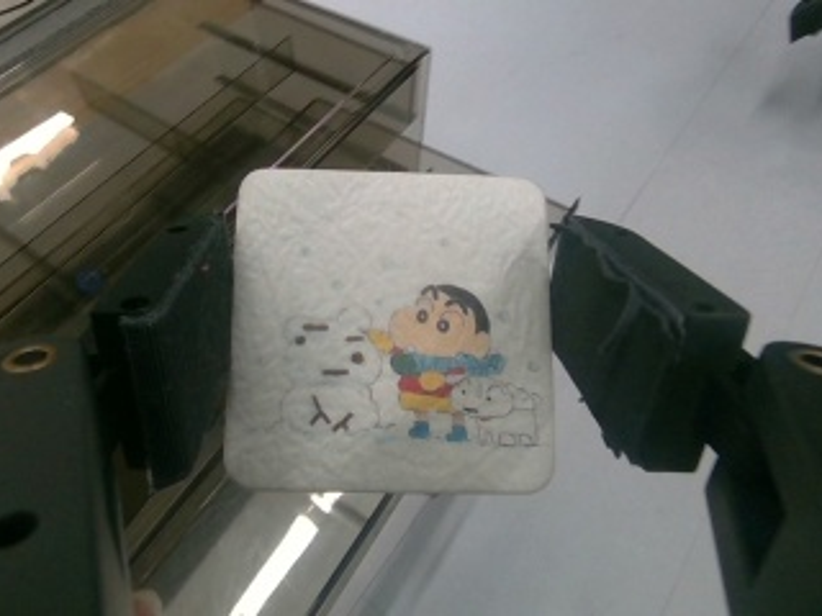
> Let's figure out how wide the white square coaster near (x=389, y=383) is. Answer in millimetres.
52 mm.
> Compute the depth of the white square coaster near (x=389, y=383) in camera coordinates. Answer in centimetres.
8.9 cm.
